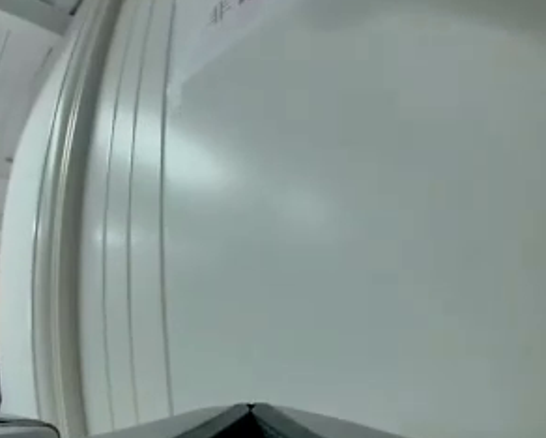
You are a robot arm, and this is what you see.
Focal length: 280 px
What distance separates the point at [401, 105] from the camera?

Around 17.4 cm

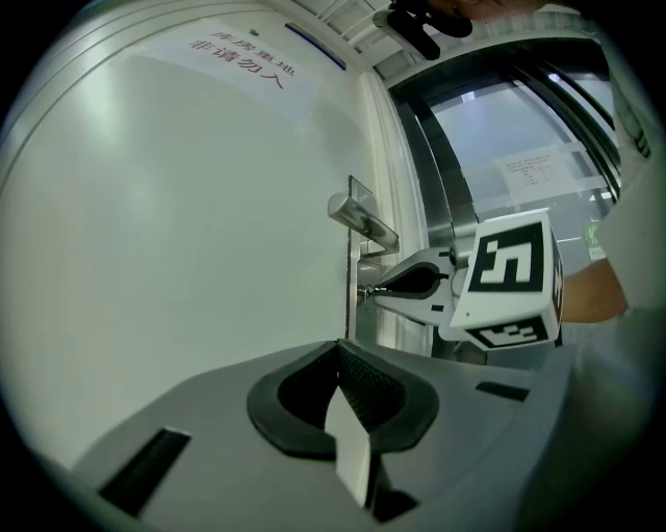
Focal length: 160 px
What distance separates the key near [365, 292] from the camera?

Around 22.3 cm

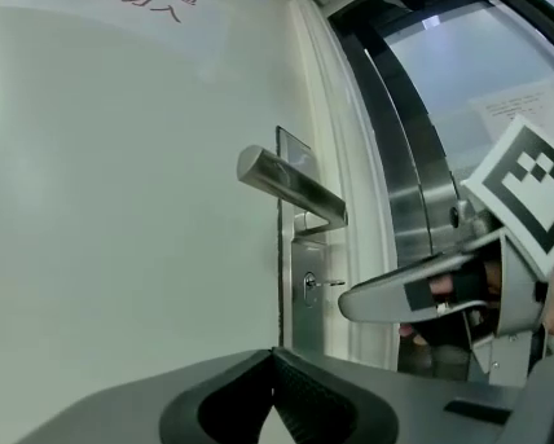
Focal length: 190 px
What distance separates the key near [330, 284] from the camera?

Around 23.3 cm

